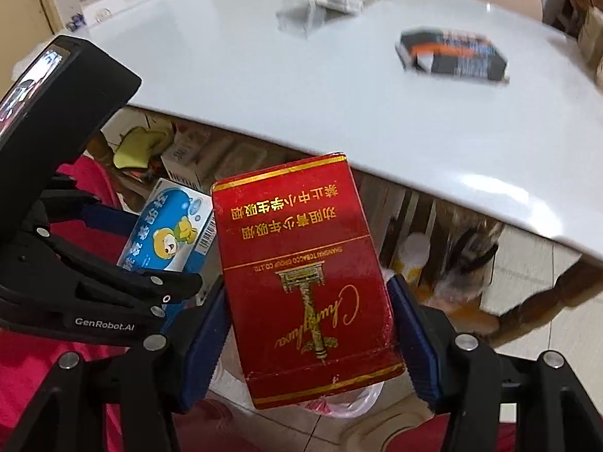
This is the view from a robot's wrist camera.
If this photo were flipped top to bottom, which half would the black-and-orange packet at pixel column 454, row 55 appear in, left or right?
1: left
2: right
2
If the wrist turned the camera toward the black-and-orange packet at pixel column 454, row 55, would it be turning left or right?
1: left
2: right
2
